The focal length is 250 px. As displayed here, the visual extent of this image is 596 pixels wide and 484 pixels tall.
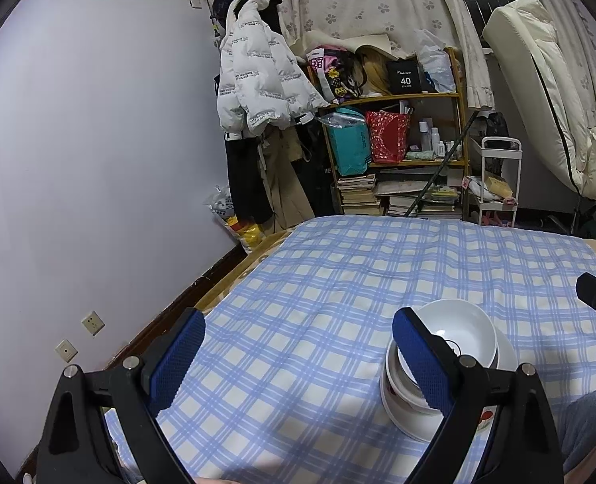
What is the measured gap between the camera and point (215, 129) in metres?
1.241

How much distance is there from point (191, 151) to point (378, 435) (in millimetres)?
1345

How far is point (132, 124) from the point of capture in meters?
0.871

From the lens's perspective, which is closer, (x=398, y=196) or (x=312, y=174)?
(x=398, y=196)

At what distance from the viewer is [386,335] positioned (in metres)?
0.331

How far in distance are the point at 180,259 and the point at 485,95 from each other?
64.17 inches

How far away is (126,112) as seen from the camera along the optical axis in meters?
0.827

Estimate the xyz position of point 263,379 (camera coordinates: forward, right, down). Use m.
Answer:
(0.312, -0.050, 0.198)

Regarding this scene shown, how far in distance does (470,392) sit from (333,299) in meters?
0.375

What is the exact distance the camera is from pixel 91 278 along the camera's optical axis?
0.787m

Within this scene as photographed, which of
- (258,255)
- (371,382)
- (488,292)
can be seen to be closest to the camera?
(371,382)

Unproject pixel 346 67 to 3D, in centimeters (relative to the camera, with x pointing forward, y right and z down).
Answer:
(91.3, 22.2, -80.5)

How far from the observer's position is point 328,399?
26.8cm

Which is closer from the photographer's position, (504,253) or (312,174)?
(504,253)

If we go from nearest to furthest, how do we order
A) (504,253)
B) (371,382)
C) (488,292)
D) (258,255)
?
(371,382), (488,292), (504,253), (258,255)

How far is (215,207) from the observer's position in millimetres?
1205

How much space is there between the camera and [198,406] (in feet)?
0.919

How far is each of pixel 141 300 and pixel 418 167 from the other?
4.896 ft

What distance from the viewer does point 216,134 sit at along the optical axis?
1.257 meters

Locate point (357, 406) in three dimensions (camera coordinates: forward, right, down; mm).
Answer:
(248, 73, 204)

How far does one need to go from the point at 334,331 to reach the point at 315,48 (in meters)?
1.201

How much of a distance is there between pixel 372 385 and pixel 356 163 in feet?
3.348

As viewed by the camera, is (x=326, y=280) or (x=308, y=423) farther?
(x=326, y=280)
